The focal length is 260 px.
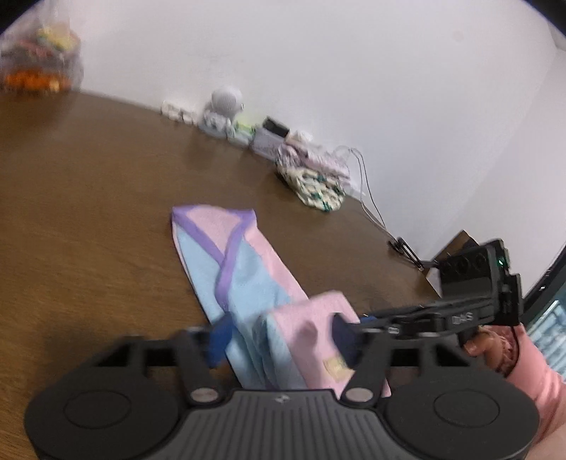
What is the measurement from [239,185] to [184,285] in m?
0.26

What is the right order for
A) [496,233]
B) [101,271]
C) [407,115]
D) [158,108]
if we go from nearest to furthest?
1. [101,271]
2. [158,108]
3. [407,115]
4. [496,233]

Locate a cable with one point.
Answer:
(369, 199)

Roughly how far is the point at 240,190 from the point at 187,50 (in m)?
0.45

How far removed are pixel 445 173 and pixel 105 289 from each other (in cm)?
126.3

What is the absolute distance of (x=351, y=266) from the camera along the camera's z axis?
1.404 ft

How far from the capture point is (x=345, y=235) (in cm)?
52.9

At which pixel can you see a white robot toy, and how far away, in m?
(224, 106), 0.562 m

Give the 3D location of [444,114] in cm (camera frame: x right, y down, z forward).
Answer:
(63.7, -54.8, 78.7)

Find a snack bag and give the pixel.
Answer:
[39,67]

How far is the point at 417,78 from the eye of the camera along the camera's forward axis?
2.198 ft

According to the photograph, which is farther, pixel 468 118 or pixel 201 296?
pixel 468 118

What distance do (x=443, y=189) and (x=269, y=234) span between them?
1.08m

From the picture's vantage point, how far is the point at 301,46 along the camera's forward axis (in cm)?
54.8

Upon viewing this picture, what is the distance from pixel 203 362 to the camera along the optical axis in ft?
0.25

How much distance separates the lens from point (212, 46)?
1.622ft

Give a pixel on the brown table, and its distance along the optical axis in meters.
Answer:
[88, 198], 0.217 meters

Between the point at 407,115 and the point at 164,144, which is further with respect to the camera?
the point at 407,115

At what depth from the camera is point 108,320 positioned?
150mm

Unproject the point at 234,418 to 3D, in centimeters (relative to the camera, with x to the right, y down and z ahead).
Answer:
(-1.1, 3.7, 4.9)

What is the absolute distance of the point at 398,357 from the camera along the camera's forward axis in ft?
0.27
